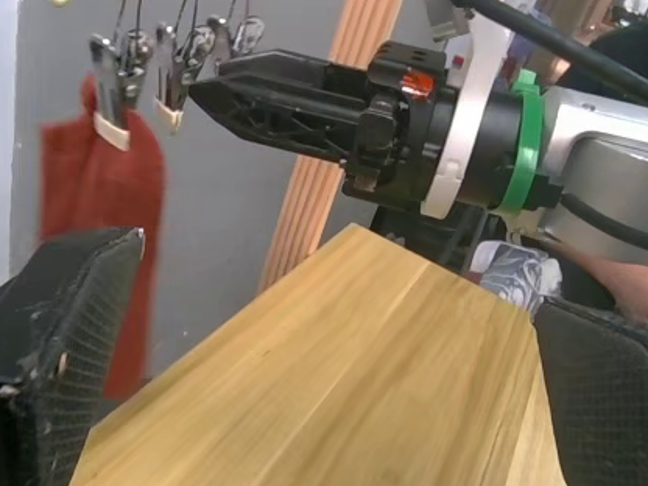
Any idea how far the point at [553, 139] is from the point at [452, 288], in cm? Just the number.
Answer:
38.8
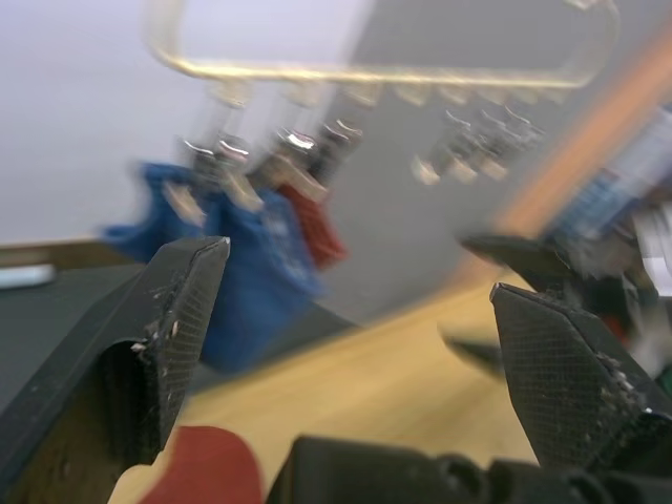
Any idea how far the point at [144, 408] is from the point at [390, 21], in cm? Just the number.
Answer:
98.7
